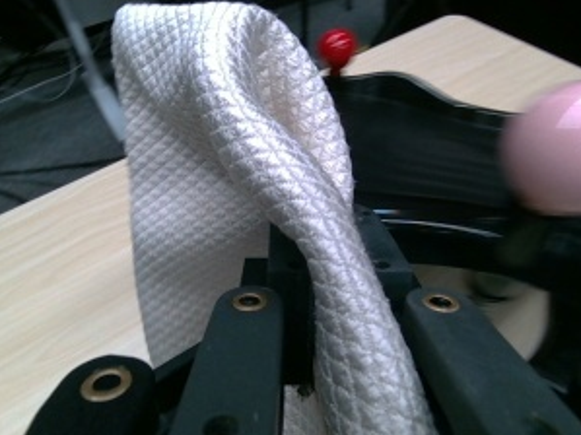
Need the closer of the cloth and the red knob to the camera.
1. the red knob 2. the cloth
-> 2
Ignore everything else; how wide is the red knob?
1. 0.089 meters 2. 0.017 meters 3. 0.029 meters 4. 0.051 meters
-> 3
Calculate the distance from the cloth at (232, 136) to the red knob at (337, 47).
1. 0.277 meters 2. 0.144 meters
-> 1
